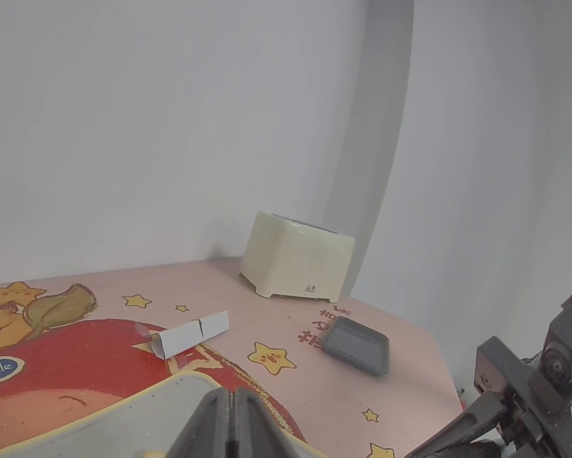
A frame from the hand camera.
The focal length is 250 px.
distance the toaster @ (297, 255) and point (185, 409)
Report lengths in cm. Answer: 36.9 cm
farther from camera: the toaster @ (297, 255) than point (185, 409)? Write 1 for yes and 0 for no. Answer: 1
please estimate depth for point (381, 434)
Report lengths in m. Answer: 0.206 m
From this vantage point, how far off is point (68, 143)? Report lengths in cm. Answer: 25.4 cm
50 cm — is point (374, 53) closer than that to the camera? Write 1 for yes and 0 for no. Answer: 0
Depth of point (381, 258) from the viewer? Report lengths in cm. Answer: 93.1 cm
